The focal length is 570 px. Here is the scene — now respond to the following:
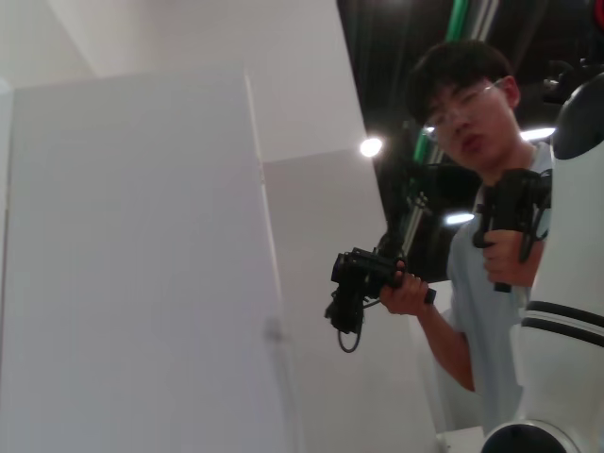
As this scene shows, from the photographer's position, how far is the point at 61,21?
4.807 ft

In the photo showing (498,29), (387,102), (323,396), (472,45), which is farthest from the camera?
(387,102)

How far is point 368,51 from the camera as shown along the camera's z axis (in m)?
4.658

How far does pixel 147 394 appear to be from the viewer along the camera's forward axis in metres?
0.787

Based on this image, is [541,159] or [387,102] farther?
[387,102]

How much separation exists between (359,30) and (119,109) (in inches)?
150.77

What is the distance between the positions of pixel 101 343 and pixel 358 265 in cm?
45.8

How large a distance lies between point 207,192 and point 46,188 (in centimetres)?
24.5

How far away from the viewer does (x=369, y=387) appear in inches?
72.63

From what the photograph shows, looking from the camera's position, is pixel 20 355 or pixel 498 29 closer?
pixel 20 355

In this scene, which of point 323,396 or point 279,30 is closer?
point 323,396

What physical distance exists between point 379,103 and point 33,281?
4714 mm

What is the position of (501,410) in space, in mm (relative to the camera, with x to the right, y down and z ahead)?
(380, 334, 1073)

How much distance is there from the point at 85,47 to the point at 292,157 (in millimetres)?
851

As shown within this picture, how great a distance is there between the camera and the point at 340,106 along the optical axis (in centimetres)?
229.2

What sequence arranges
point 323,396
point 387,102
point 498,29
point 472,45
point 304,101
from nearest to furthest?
point 472,45, point 323,396, point 304,101, point 498,29, point 387,102

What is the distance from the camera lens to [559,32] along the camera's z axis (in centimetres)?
404.4

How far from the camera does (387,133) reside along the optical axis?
219.16 inches

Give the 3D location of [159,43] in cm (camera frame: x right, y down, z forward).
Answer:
(-56.7, -77.2, 240.4)

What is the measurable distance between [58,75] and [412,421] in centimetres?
141.1

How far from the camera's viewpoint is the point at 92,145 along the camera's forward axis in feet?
3.031

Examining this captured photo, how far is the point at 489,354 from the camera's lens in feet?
3.563

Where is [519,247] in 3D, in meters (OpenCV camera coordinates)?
(0.330, 0.027, 0.854)
